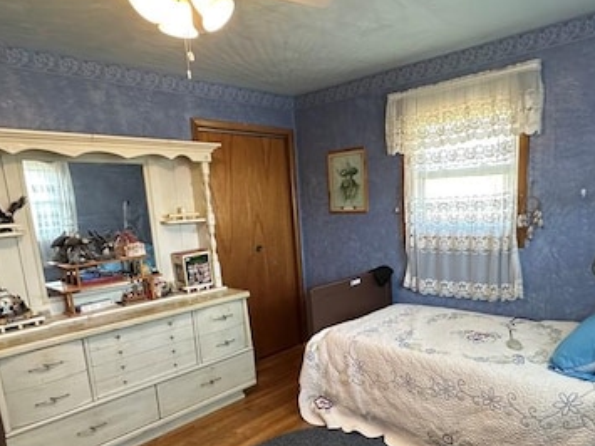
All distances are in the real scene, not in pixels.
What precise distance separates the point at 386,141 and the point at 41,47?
2.21 metres

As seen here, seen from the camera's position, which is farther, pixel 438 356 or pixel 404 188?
pixel 404 188

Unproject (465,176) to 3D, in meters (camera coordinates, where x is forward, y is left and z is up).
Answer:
(2.86, -1.17, 0.30)

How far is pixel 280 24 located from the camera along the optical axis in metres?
2.41

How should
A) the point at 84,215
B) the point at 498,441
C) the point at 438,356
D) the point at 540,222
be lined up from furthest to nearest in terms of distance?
the point at 84,215 > the point at 540,222 > the point at 438,356 > the point at 498,441

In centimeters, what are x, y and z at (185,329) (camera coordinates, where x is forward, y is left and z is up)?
(286, 70, -72)

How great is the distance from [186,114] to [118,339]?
173cm

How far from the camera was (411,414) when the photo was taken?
2.14 meters

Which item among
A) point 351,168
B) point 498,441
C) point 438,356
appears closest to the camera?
point 498,441

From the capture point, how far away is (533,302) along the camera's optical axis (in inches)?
101

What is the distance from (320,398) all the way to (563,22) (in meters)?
2.68

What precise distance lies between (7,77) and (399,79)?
2.43 m

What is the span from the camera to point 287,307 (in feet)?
13.4

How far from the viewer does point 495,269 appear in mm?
2692

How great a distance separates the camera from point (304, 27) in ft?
8.07

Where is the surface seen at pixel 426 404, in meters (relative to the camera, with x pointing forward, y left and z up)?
(2.08, -0.69, -0.96)

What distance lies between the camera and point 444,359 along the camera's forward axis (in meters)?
2.05

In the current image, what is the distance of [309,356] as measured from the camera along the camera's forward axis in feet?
8.92

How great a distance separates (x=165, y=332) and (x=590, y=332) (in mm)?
2387

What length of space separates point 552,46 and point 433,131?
85 centimetres

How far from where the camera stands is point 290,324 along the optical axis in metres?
4.12

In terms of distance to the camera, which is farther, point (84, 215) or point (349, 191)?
point (349, 191)

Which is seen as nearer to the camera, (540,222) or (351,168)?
(540,222)
